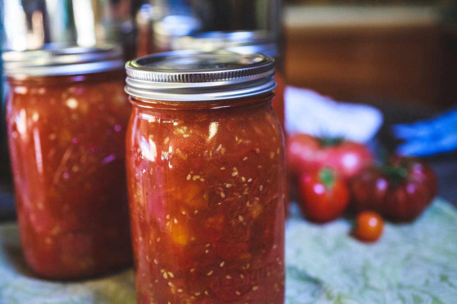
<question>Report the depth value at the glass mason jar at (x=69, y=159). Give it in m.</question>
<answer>Roughly 0.50m from the viewpoint.</answer>
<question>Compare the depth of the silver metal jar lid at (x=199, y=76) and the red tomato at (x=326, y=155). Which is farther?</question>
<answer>The red tomato is further away.</answer>
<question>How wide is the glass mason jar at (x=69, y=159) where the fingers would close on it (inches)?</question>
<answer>About 3in, judging by the image.</answer>
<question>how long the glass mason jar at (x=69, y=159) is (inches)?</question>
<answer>Looks like 7in.</answer>
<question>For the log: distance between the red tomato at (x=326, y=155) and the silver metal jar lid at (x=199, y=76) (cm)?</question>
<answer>Close to 36cm.</answer>
